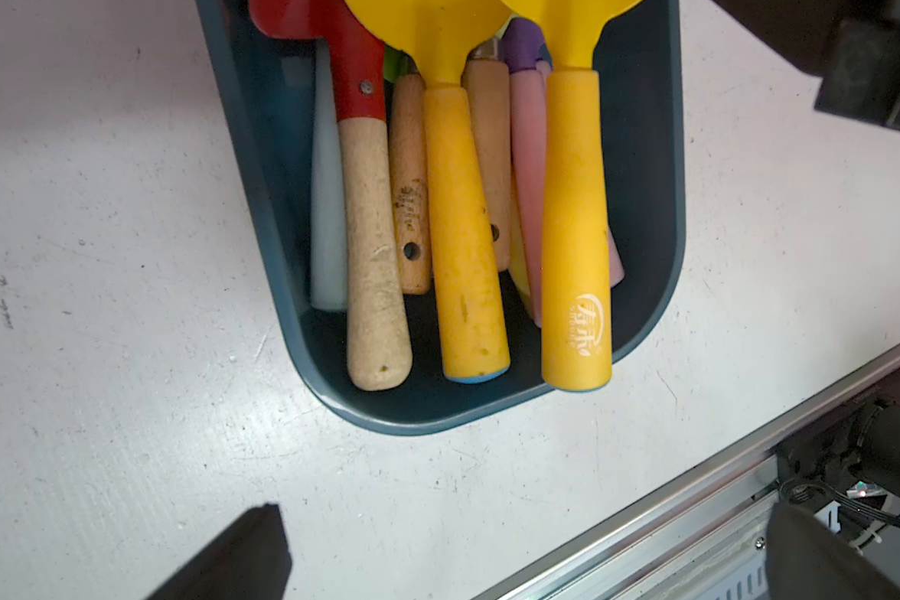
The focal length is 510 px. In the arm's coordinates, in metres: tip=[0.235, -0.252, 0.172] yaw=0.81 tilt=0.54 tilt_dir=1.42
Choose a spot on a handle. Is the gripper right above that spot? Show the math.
Handle: pixel (470, 308)
Spot straight below the gripper: (400, 358)
Offset right in the picture: about 0.023 m
Offset up in the picture: about 0.016 m
Picture right, in the arm's axes = (cos(yaw), sin(yaw)) = (cos(0.81), sin(0.81)) = (0.689, 0.724)
Picture up, in the arm's axes = (-sin(yaw), cos(yaw)) = (-0.724, 0.689)
Move = offset right * picture right + offset up * picture up = 0.023 * (0.689, 0.724) + 0.016 * (-0.724, 0.689) = (0.004, 0.028) m
New position = tip + move = (0.235, -0.252) + (0.004, 0.028) = (0.239, -0.224) m
Distance to move = sqrt(0.004^2 + 0.028^2) = 0.028 m
Lined up (within 0.02 m)? 0.028 >= 0.02, so no
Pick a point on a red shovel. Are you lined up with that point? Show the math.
Red shovel: pixel (297, 4)
Spot straight below the gripper: (400, 358)
Offset right in the picture: about -0.024 m
Offset up in the picture: about 0.114 m
Picture right, in the arm's axes = (cos(yaw), sin(yaw)) = (cos(0.81), sin(0.81)) = (0.689, 0.724)
Picture up, in the arm's axes = (-sin(yaw), cos(yaw)) = (-0.724, 0.689)
Move = offset right * picture right + offset up * picture up = -0.024 * (0.689, 0.724) + 0.114 * (-0.724, 0.689) = (-0.099, 0.061) m
New position = tip + move = (0.235, -0.252) + (-0.099, 0.061) = (0.136, -0.191) m
Distance to move = sqrt((-0.099)^2 + 0.061^2) = 0.116 m
Lined up (within 0.02 m)? 0.116 >= 0.02, so no
